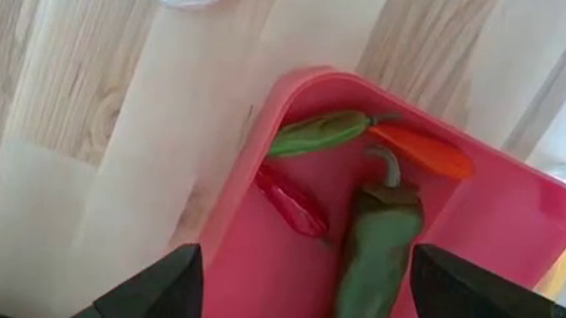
- If I want a cropped picture showing the green pepper at (388, 209) without the red chili pepper at (291, 198), should I cut from the right or left side?
- left
- If a person has spotted the red chili pepper at (291, 198), is looking rightward in the picture the right advice for finding the green pepper at (388, 209)?
- yes
- To push the red basket at (503, 215) aside, should the gripper travel along the left or right part of the frame?
- right
- If this picture were projected onto a screen, which side would the red basket at (503, 215) be on for the audience in front: right or left?
- right
